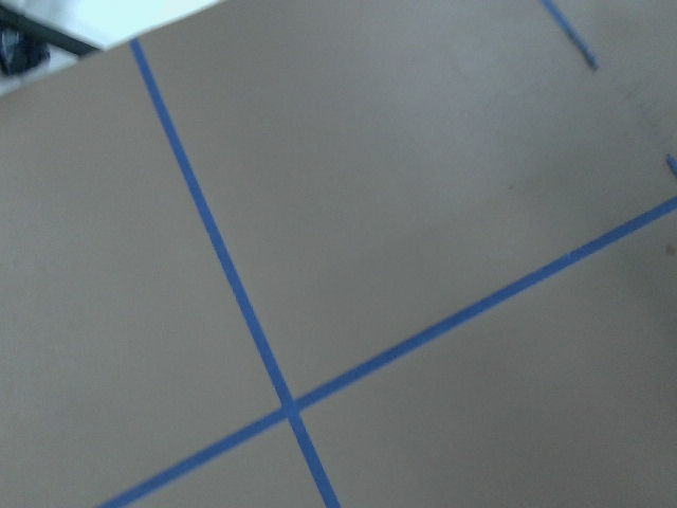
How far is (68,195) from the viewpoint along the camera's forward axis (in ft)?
1.708

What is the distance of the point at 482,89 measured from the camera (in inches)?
21.75

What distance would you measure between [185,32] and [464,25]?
33.4 centimetres

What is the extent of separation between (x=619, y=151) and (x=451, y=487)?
377 mm

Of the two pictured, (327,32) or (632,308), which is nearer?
(632,308)

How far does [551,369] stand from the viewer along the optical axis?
0.424 meters

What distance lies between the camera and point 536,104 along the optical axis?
1.778ft

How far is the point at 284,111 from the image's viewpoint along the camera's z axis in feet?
1.806

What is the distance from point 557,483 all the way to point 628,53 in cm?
47.8

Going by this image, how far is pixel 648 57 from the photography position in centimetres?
56.1

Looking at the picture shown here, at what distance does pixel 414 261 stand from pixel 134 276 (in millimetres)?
272

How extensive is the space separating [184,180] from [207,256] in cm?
9.3

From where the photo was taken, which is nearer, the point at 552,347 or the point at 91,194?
the point at 552,347

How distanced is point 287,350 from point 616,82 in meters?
0.466

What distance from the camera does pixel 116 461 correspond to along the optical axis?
1.354 ft

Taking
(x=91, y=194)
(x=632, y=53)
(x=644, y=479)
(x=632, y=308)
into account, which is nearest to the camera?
(x=644, y=479)

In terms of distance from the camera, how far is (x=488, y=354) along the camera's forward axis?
43.3 cm

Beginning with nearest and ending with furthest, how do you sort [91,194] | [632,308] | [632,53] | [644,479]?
[644,479], [632,308], [91,194], [632,53]

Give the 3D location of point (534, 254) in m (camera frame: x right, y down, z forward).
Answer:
(0.187, -0.002, 0.470)

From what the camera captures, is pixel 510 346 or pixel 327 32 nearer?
pixel 510 346

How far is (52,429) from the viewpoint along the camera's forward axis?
16.75 inches

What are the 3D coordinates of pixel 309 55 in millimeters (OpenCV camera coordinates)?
(-35, -236, 577)

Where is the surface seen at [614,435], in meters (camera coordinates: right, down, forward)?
(0.225, 0.146, 0.400)
